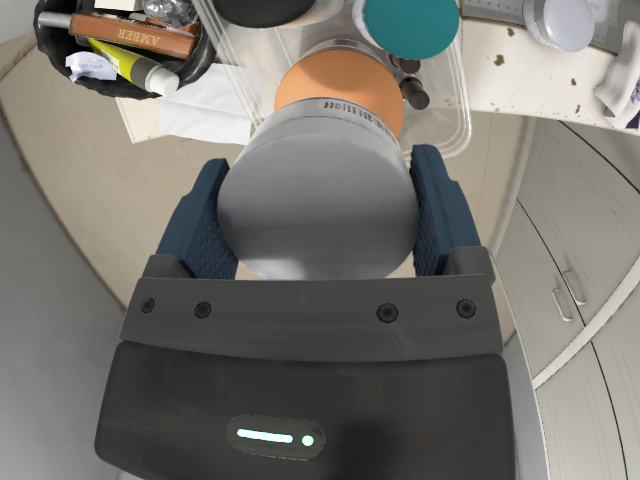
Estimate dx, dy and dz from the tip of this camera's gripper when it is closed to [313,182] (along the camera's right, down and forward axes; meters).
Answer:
(-0.003, 0.006, -0.033)

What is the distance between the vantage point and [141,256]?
1.674 meters

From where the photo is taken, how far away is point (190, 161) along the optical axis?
1199mm

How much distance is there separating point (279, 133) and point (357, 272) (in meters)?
0.064

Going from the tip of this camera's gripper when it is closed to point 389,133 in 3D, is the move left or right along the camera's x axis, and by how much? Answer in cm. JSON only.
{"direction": "right", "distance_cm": 2.7}

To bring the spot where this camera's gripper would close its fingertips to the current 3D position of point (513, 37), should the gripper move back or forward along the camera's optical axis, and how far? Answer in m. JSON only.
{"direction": "forward", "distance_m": 0.085}

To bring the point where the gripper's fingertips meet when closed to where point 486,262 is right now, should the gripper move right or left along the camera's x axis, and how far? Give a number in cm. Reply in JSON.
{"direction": "right", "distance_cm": 4.4}

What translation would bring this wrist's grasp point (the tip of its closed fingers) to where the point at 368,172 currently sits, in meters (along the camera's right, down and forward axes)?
(0.015, 0.004, -0.037)

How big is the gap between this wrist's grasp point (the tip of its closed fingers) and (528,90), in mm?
293

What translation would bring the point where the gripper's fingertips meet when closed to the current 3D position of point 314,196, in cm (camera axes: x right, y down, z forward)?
(-0.2, 1.0, -2.9)

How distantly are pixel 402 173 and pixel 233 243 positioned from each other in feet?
0.230

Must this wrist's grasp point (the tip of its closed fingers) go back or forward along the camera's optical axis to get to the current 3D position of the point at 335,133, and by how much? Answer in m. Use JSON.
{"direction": "back", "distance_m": 0.043}

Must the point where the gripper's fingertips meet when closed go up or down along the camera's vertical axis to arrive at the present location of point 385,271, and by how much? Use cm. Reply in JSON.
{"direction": "down", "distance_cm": 3.8}

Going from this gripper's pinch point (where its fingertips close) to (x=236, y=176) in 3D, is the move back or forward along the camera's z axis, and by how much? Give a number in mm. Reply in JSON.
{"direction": "back", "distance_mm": 33}

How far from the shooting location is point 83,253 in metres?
1.736

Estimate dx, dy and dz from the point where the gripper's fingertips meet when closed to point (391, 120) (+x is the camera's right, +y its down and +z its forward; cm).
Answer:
(5.1, -6.1, 7.2)

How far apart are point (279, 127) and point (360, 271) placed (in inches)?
2.56

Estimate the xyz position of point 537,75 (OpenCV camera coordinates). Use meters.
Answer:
(0.236, -0.179, 0.234)

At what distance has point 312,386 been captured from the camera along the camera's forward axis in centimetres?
5.4

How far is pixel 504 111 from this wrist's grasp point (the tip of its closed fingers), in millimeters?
275
